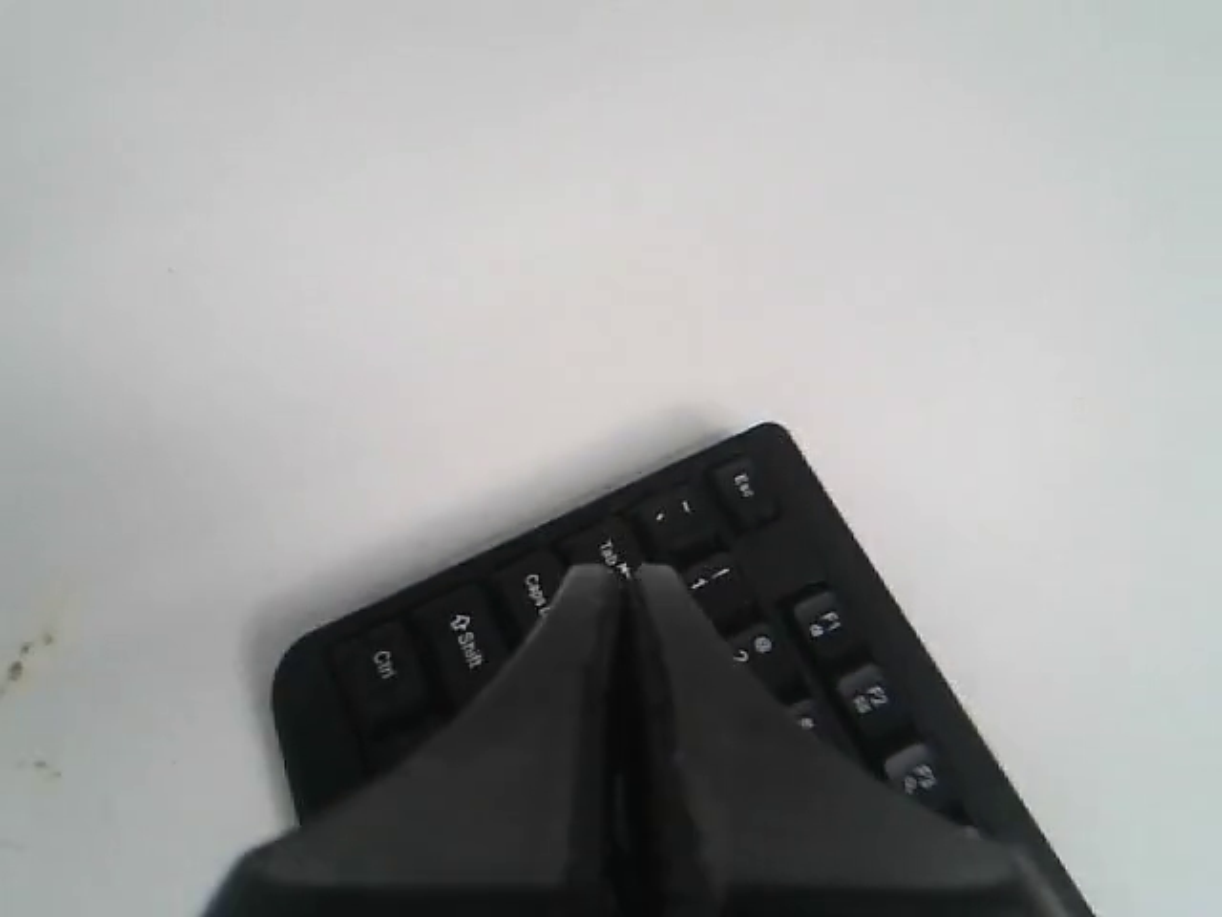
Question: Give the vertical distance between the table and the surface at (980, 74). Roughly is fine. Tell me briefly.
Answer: It's 0 millimetres up.

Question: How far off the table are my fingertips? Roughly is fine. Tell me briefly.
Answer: I'd estimate 110 millimetres.

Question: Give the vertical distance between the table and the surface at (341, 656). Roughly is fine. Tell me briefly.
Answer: Its height is 16 millimetres.

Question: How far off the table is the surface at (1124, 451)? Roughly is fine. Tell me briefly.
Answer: Its height is 0 millimetres.

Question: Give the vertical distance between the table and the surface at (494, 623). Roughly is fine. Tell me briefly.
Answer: It's 19 millimetres up.

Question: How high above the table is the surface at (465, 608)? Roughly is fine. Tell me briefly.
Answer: It's 19 millimetres up.

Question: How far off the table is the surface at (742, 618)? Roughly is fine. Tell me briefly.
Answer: Its height is 21 millimetres.

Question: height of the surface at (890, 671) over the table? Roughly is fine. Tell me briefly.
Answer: It's 21 millimetres up.

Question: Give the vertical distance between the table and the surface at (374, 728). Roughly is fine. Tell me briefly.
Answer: Its height is 17 millimetres.

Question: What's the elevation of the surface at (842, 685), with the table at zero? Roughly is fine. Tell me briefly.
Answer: Its height is 22 millimetres.

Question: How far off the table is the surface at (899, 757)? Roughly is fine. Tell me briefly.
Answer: Its height is 22 millimetres.

